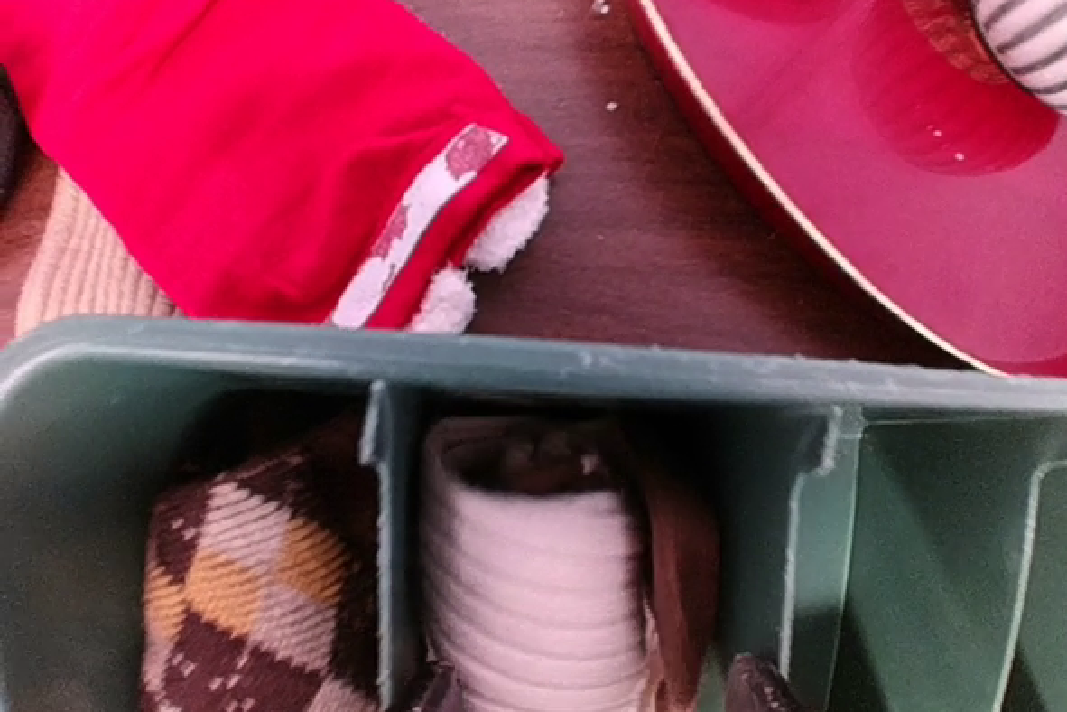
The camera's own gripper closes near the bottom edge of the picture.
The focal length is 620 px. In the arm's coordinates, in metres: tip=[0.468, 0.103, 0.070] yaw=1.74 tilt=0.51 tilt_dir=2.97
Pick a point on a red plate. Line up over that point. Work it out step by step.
Red plate: pixel (824, 58)
Going straight down, the gripper lands at: (595, 692)
Offset right in the image ≈ 0.087 m
Offset up in the image ≈ 0.154 m
Image right, in the arm's axes = (cos(yaw), sin(yaw)) = (cos(1.74), sin(1.74)) = (-0.168, 0.986)
Image up, in the arm's axes = (-sin(yaw), cos(yaw)) = (-0.986, -0.168)
Move = offset right × image right + offset up × image up = 0.087 × (-0.168, 0.986) + 0.154 × (-0.986, -0.168) = (-0.166, 0.060) m
New position = tip + move = (0.468, 0.103) + (-0.166, 0.060) = (0.302, 0.163) m
Distance to move = √((-0.166)² + 0.060²) = 0.177 m
Lined up to begin with (within 0.02 m)? 0.177 ≥ 0.02, so no
